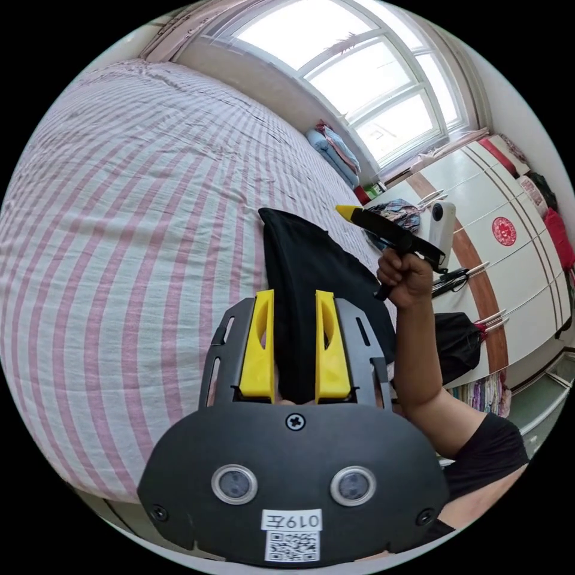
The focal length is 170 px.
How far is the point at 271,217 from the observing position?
1.182 ft

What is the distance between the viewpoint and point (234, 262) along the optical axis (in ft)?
0.916

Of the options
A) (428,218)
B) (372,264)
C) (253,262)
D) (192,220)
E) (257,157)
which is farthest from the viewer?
(428,218)

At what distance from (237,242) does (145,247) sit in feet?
0.531

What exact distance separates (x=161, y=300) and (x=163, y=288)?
0.016 meters

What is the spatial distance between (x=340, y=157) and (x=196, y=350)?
2.154 m

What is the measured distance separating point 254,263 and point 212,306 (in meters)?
0.124

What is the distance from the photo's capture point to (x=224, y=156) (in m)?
0.375

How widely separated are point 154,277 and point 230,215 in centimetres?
19.7

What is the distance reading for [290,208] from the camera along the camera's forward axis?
0.480 m

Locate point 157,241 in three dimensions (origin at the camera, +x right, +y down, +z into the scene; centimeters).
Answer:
(-19.0, -7.1, 19.2)

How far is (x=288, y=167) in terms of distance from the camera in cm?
64.0

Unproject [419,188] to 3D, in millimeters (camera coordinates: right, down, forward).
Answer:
(1988, -1555, 1832)

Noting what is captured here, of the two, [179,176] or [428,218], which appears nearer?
[179,176]

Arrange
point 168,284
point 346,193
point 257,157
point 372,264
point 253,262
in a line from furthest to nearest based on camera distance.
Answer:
point 346,193, point 372,264, point 257,157, point 253,262, point 168,284

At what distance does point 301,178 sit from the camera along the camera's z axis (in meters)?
0.681

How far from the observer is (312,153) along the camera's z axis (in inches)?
46.53

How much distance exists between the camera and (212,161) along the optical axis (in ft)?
1.093

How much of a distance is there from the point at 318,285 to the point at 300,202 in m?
0.343

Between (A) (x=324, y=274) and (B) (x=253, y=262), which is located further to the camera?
(A) (x=324, y=274)

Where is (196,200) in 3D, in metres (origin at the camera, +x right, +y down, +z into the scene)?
(-0.174, -0.169, 0.261)

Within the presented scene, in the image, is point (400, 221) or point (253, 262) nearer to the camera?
point (253, 262)

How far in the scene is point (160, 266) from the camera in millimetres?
186
